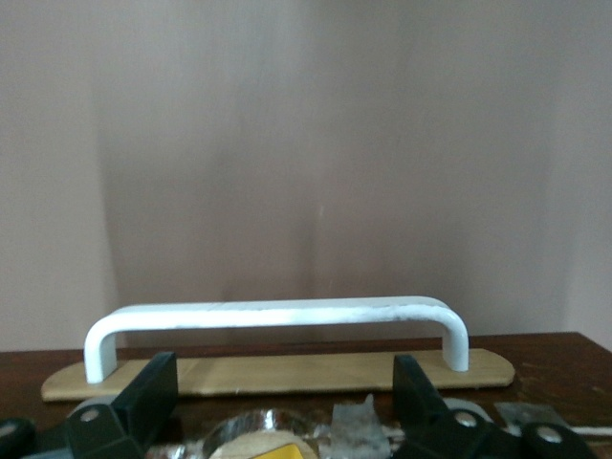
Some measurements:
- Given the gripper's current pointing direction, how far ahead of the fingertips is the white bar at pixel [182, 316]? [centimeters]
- Estimated 0.9 cm.
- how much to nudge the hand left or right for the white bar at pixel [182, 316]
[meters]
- For the white bar at pixel [182, 316]: 0.048 m to the left.
